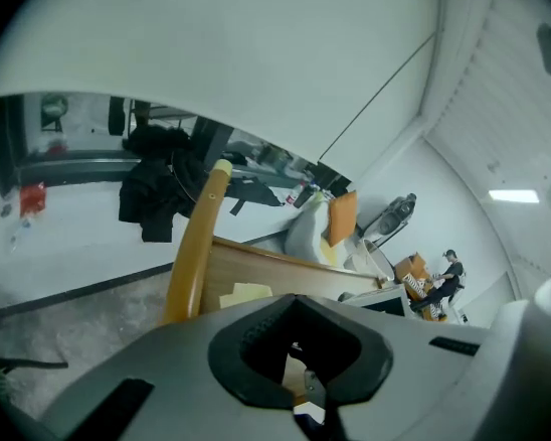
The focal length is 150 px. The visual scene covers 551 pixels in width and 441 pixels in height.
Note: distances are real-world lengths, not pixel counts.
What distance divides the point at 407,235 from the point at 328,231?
275.9cm

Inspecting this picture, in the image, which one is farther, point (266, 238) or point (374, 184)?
point (374, 184)

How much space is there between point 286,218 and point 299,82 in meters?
0.925

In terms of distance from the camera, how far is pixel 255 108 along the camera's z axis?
0.538 metres

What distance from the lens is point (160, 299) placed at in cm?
60.9

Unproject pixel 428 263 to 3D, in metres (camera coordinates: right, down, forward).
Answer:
(3.537, 1.006, 2.444)

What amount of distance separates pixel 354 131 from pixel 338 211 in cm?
73.7

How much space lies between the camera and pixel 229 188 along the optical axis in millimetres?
854

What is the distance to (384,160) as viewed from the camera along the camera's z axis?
215.3 cm

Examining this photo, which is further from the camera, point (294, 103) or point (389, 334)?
point (294, 103)

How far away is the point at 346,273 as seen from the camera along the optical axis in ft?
1.409

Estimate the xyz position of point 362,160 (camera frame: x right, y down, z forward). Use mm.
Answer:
(1192, -843, 1824)

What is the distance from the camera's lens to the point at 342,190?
2383mm

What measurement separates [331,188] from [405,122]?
165.2cm

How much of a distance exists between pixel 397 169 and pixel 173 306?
3926mm

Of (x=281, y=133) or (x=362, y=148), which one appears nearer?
(x=281, y=133)

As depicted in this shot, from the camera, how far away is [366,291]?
17.30 inches

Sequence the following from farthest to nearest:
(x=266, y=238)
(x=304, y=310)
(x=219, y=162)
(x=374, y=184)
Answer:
(x=374, y=184) > (x=266, y=238) > (x=219, y=162) > (x=304, y=310)

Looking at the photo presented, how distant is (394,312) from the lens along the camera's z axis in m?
0.097

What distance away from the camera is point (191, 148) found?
701mm

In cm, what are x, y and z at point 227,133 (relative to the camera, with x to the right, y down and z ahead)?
(-21.5, -38.1, 60.8)

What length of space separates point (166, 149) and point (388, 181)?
3.767 meters

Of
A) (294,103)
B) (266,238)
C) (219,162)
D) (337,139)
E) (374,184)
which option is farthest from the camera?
(374,184)
